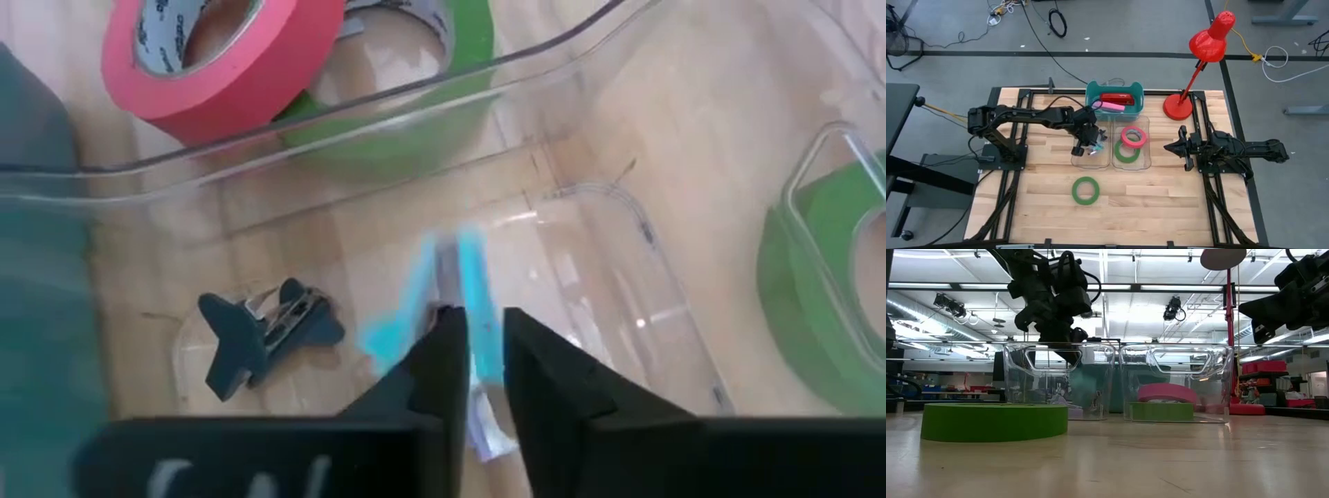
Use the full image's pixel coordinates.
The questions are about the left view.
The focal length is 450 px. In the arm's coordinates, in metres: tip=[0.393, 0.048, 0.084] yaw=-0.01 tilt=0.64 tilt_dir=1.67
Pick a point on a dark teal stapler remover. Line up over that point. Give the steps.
Dark teal stapler remover: at (263, 339)
Going straight down, the gripper lands at: (487, 356)
Error right in the image ≈ -0.078 m
Error up in the image ≈ 0.003 m
Image right, in the arm's axes = (cos(yaw), sin(yaw)) = (cos(-0.01), sin(-0.01)) = (1.000, -0.010)
Image up, in the arm's axes = (-sin(yaw), cos(yaw)) = (0.010, 1.000)
Move = error right * image right + error up * image up = -0.078 * (1.000, -0.010) + 0.003 * (0.010, 1.000) = (-0.078, 0.004) m
New position = tip + move = (0.393, 0.048) + (-0.078, 0.004) = (0.315, 0.052) m
Distance to move = sqrt((-0.078)^2 + 0.004^2) = 0.078 m
Lined up already (within 0.02 m)? 0.078 >= 0.02, so no
